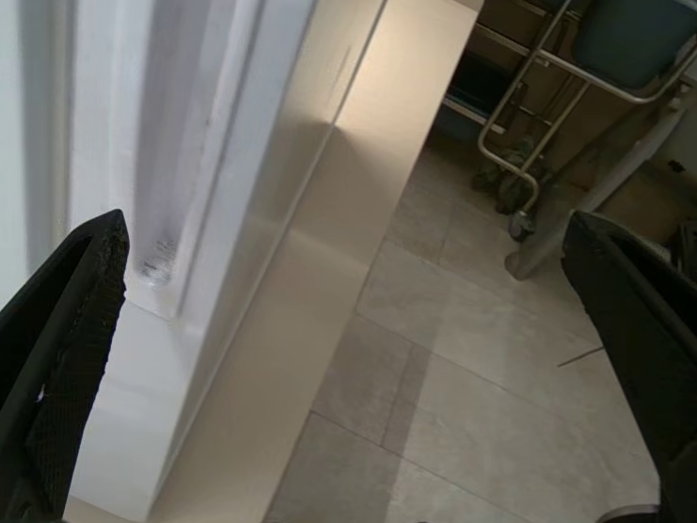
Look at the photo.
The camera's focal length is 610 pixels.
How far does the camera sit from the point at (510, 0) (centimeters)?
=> 174.5
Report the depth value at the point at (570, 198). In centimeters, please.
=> 199.6
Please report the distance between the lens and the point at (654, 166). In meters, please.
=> 1.824
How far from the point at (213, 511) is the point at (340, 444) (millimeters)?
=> 1141
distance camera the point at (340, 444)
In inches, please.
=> 55.0
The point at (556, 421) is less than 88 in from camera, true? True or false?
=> true
